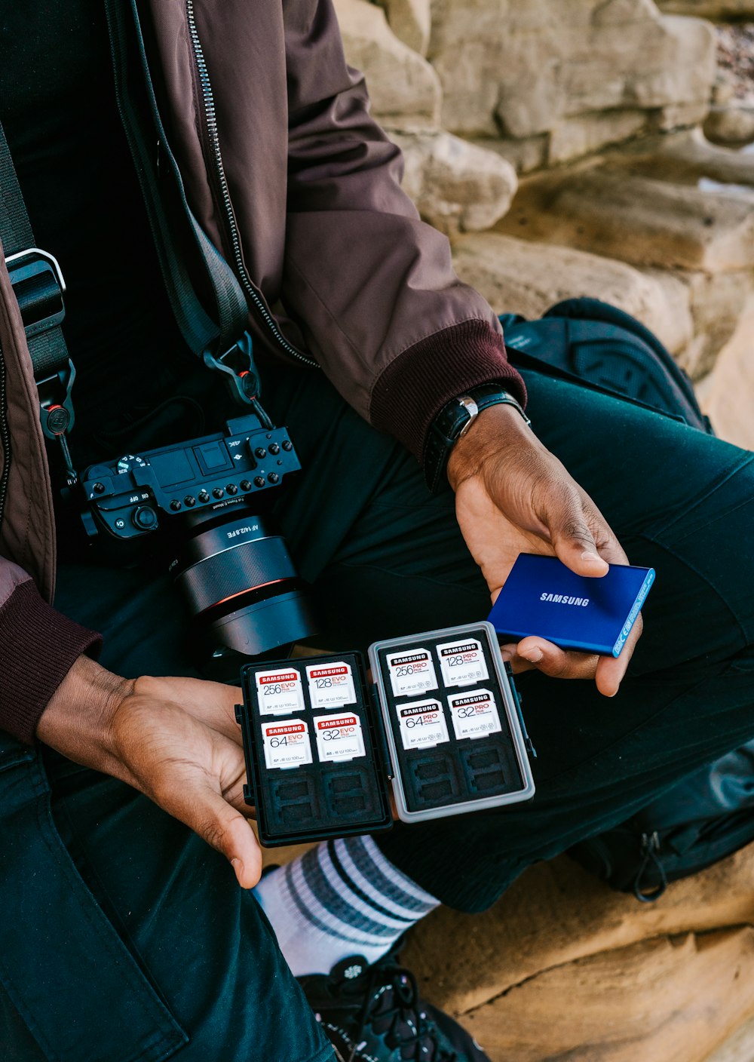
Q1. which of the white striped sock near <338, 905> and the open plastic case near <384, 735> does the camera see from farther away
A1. The white striped sock is more distant.

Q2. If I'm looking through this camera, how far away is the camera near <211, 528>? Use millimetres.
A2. 858 millimetres or so.

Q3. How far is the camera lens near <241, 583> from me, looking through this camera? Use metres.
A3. Close to 0.836 metres.

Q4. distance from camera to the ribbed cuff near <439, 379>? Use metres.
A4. It's 0.875 metres away.

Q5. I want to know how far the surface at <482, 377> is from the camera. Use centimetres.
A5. 87.2 centimetres from the camera.

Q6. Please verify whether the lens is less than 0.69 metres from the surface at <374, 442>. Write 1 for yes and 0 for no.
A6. 0

